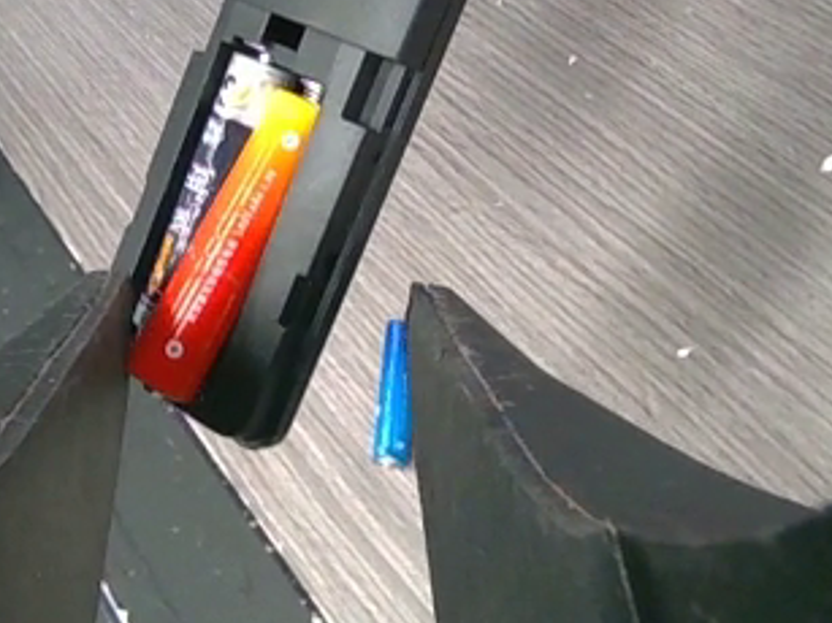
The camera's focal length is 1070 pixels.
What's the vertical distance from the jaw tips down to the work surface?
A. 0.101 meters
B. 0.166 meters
B
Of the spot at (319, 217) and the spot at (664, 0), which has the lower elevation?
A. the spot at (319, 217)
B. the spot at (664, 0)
B
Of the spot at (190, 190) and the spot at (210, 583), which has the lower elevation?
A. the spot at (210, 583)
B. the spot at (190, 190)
A
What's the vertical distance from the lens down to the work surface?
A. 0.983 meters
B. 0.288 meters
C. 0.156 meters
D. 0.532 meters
B
